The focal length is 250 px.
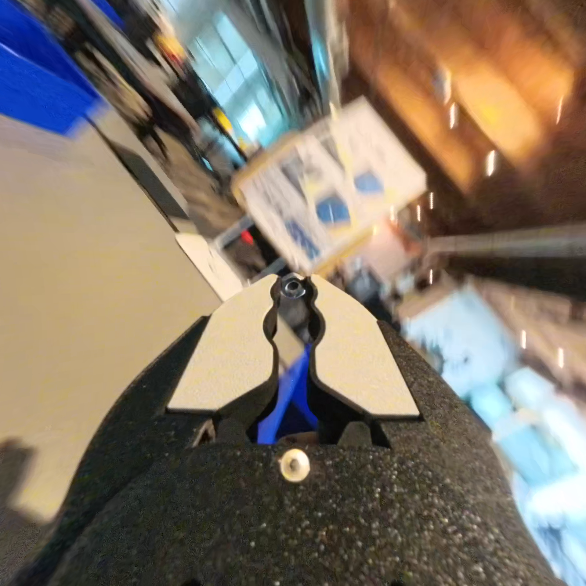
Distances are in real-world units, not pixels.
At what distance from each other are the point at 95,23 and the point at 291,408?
2995 mm

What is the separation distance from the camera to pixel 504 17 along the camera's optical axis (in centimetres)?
226.7

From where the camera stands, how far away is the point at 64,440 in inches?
8.19

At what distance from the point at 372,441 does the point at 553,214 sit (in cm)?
404.5

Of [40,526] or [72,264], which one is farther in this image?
[72,264]

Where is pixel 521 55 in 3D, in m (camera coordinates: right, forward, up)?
(2.188, 2.352, 2.275)

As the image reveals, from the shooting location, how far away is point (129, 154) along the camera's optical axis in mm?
639

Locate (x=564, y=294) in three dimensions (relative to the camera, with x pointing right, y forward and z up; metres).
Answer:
(3.015, 2.730, -0.015)

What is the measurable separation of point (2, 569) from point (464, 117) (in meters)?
4.943

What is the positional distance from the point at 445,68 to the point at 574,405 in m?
6.416

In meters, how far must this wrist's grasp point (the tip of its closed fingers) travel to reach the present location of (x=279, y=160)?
0.576

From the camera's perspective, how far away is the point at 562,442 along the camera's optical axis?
4804mm

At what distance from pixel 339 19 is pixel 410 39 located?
192.0cm

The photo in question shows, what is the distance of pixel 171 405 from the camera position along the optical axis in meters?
0.063

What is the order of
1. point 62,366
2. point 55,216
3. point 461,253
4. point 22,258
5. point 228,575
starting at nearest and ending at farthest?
point 228,575
point 62,366
point 22,258
point 55,216
point 461,253

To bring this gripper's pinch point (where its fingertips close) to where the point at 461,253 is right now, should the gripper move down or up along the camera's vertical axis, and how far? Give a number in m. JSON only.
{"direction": "up", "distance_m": 0.784}

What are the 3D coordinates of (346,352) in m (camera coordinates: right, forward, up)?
(0.017, 0.078, -0.019)

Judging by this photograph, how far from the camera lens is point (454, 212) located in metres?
4.716

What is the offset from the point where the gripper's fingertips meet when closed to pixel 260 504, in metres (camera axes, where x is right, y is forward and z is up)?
(-0.005, -0.100, -0.048)

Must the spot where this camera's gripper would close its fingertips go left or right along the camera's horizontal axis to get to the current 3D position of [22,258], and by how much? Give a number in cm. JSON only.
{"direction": "left", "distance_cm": 30.0}

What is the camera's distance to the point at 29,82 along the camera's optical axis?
364mm

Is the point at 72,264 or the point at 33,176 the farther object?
the point at 33,176

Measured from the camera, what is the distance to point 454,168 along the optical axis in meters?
3.864

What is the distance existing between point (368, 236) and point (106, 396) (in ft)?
1.919

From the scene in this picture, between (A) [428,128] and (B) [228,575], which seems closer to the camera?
(B) [228,575]

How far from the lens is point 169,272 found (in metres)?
0.462

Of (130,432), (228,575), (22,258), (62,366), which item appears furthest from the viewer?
(22,258)
